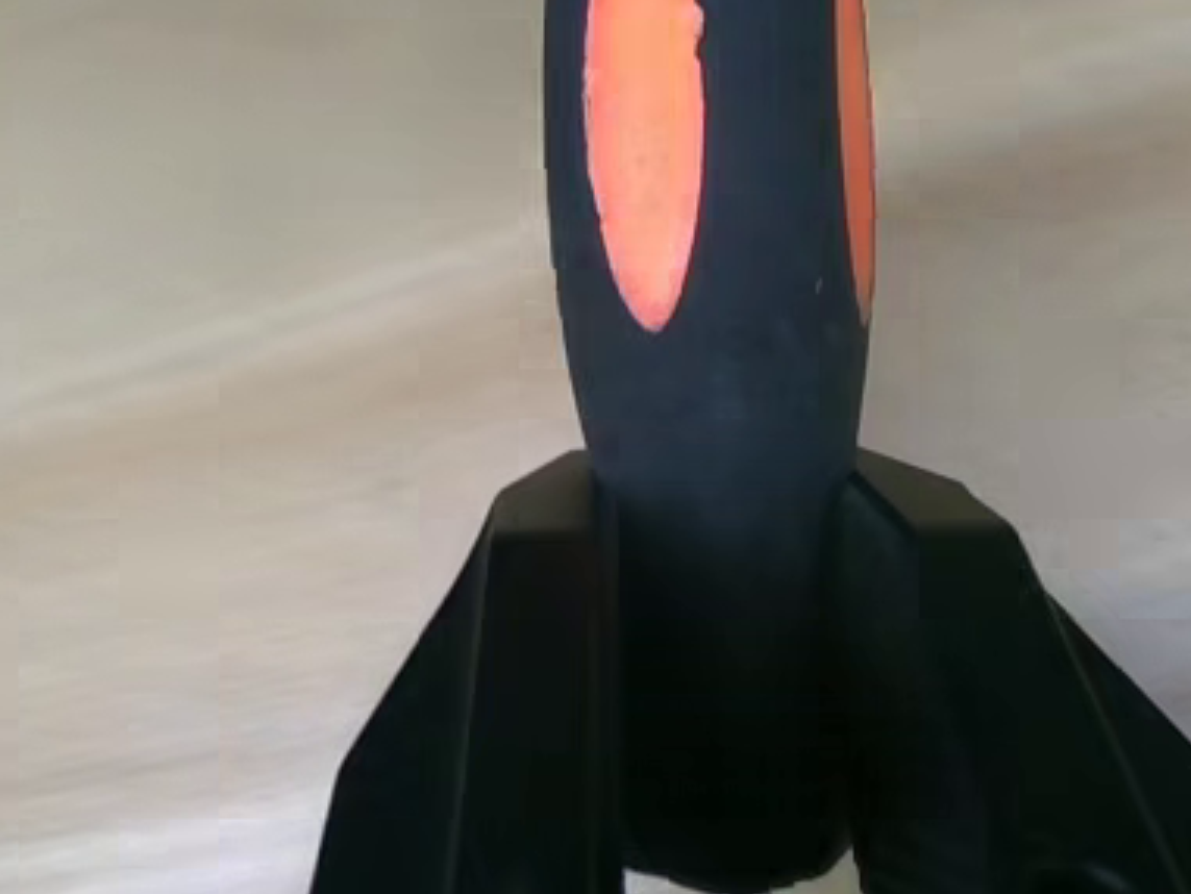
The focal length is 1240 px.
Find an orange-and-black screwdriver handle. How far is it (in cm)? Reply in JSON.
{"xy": [704, 73], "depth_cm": 8.3}
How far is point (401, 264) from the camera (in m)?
0.177
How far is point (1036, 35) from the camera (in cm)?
15.8
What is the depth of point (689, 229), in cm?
8.4
